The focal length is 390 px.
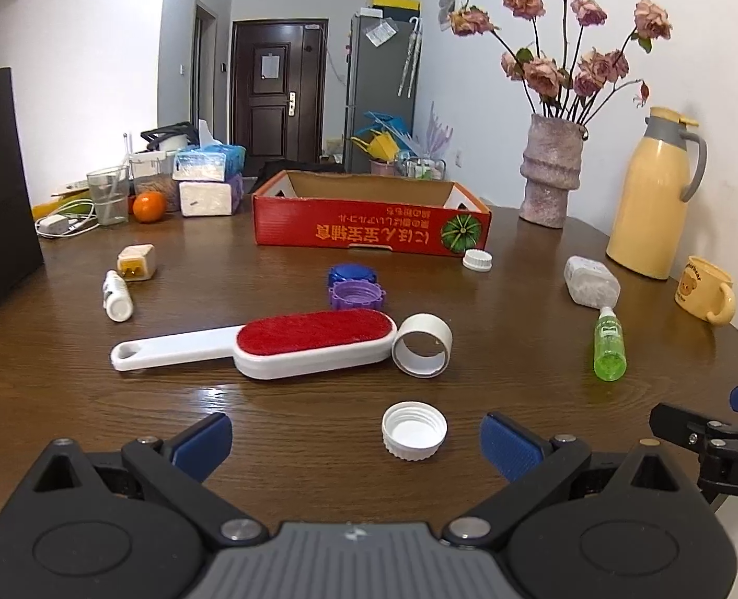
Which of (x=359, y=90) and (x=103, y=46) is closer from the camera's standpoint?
(x=103, y=46)

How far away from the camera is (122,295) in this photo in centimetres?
33.4

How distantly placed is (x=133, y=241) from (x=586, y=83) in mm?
841

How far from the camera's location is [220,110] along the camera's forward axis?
3989 millimetres

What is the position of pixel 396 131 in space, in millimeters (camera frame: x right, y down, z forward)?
(205, -1205, 2626)

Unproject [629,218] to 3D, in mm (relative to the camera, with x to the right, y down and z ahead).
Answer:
(476, -155, 590)

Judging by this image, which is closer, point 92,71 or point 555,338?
point 555,338

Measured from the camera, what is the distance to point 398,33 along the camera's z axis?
8.817 ft

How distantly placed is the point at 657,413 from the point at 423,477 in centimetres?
14.3

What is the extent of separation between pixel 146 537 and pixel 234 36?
529.3 cm

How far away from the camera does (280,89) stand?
426.8 centimetres

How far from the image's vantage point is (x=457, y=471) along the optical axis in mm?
223

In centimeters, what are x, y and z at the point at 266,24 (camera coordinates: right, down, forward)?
(-121.7, -340.8, 382.8)

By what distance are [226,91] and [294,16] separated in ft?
4.153

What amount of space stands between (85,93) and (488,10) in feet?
9.254

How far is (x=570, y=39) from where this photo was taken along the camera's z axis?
0.930m

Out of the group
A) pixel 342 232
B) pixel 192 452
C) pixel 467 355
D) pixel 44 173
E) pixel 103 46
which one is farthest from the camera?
pixel 44 173

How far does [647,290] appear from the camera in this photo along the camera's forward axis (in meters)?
0.533

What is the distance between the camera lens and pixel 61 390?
242mm

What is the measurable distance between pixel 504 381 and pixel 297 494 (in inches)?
7.53

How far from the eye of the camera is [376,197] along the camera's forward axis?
0.731 metres

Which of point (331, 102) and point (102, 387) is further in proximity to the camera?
point (331, 102)

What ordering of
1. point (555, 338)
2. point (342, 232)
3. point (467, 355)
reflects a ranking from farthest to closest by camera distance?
1. point (342, 232)
2. point (555, 338)
3. point (467, 355)
